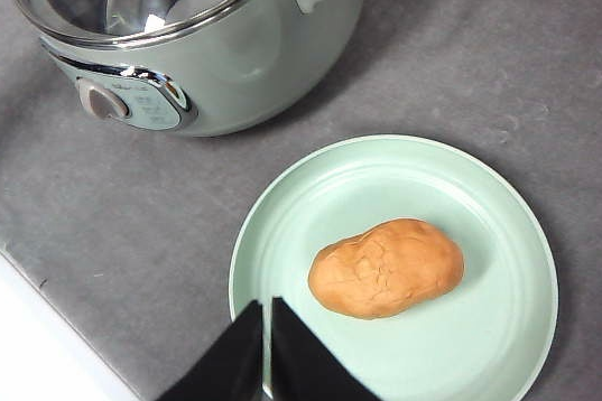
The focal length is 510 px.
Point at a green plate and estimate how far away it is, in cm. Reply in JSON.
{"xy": [453, 361], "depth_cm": 31.0}
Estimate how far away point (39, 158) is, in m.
0.469
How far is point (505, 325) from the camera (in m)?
0.308
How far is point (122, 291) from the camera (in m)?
0.396
